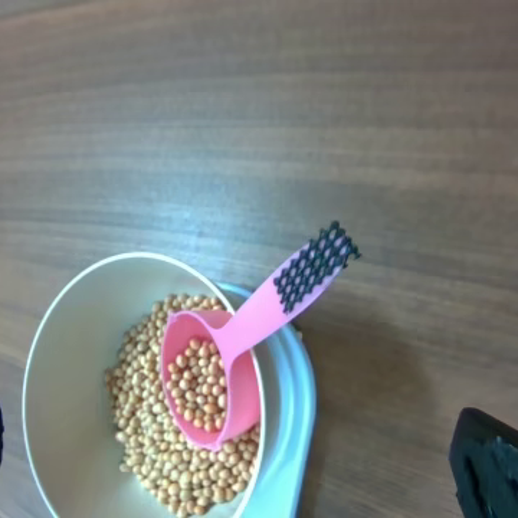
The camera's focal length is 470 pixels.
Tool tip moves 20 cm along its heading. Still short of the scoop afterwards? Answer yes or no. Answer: No.
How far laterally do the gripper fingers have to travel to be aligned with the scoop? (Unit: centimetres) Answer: Just about 2.7 cm to the right.
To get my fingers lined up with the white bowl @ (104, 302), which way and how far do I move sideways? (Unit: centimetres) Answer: I'd say 8.2 cm to the left.
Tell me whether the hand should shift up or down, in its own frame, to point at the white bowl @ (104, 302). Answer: Shift down.
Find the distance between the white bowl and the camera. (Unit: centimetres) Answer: The camera is 30.5 cm from the white bowl.
